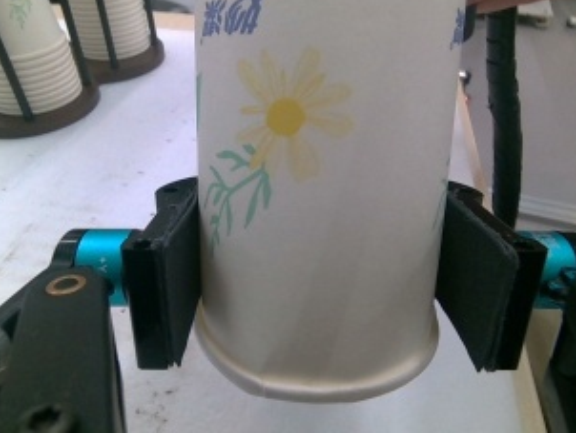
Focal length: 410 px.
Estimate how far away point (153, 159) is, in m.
0.301
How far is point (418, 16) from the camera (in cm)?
6.7
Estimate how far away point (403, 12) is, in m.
0.066
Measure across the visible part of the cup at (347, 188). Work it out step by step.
Actual size ≈ 5.0 cm
Edges: (199, 188), (445, 188)
Size in pixels = 445 - 199 = 246 px
